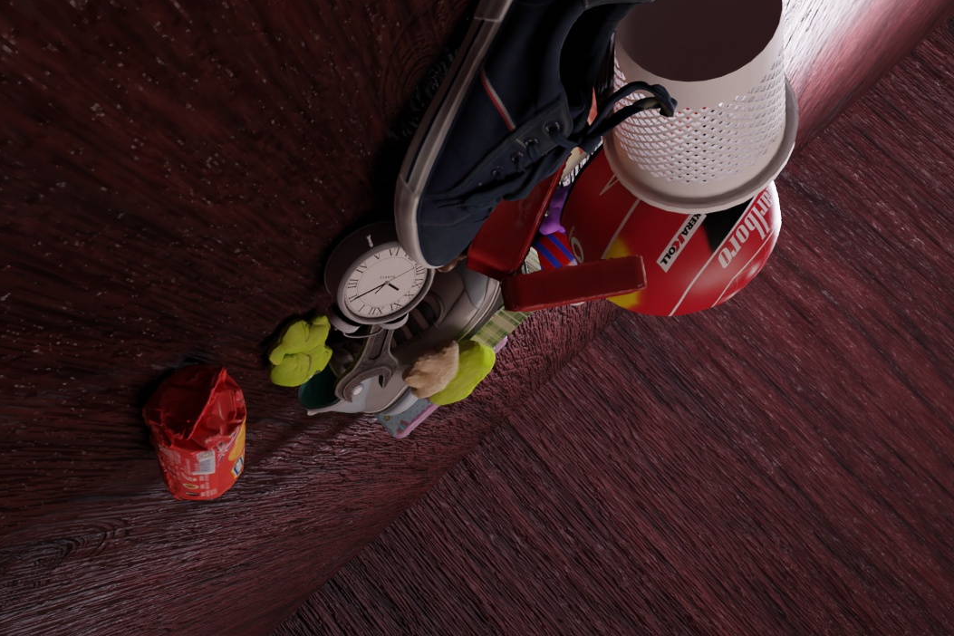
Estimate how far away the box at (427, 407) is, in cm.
116.3
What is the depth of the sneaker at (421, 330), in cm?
90.0
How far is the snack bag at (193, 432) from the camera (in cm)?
72.0
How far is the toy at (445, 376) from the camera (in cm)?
90.1
